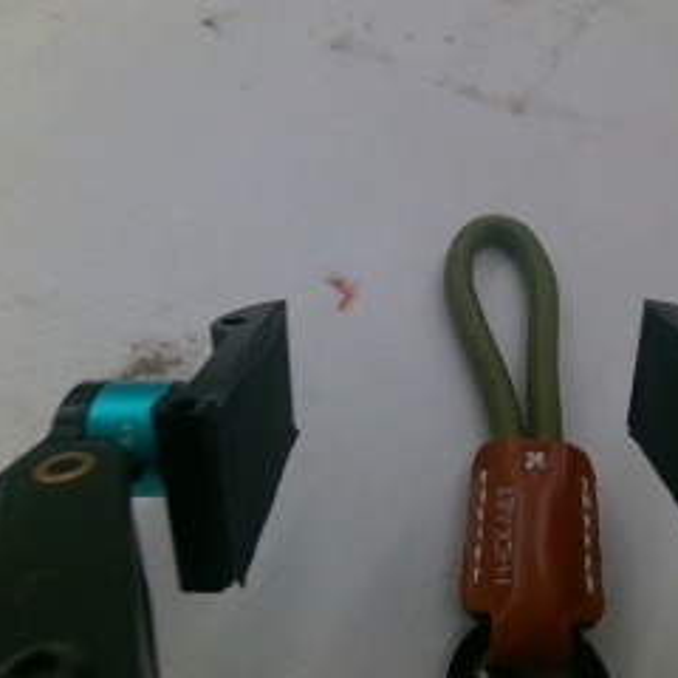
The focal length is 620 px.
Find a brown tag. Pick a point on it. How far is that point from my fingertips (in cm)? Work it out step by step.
Where the fingertips would meet: pixel (462, 379), depth ≈ 11.4 cm
Brown tag: pixel (532, 549), depth ≈ 10.9 cm
Forward = object depth - fingertip depth = 10.9 - 11.4 = -0.5 cm
Right of the fingertips ≈ 1.2 cm
Down from the fingertips ≈ 3.0 cm
Distance = sqrt(forward^2 + right^2 + down^2) = sqrt((-0.5)^2 + 1.2^2 + 3.0^2) = 3.3 cm
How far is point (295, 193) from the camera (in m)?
0.176
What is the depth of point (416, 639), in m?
0.112
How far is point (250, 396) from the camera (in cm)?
8.3
